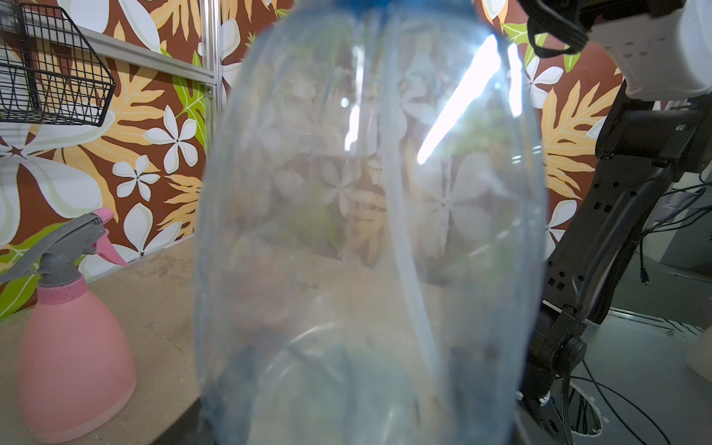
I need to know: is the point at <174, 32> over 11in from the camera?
yes

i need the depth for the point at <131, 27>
47.5cm

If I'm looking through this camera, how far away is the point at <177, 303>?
44.4cm

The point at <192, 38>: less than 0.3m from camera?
no

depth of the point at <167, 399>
29.9cm

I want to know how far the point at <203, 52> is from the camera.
63.7cm

